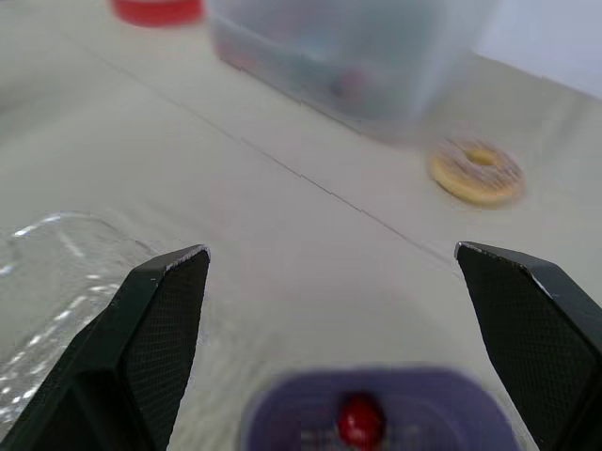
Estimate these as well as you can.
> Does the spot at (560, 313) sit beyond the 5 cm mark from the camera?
yes
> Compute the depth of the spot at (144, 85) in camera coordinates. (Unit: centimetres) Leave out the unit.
50.2
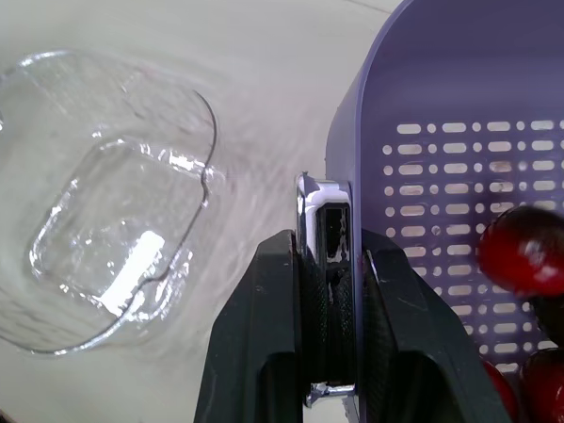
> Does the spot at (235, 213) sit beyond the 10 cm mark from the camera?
yes
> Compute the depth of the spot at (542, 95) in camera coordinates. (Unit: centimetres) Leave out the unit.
14.0
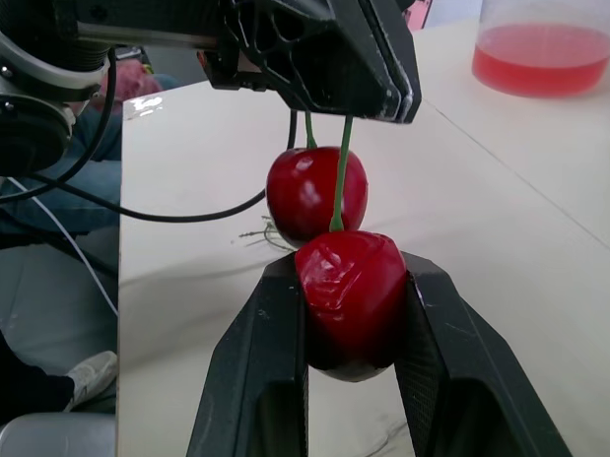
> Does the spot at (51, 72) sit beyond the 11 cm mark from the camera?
yes
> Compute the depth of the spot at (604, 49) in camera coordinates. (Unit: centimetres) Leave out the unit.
44.7
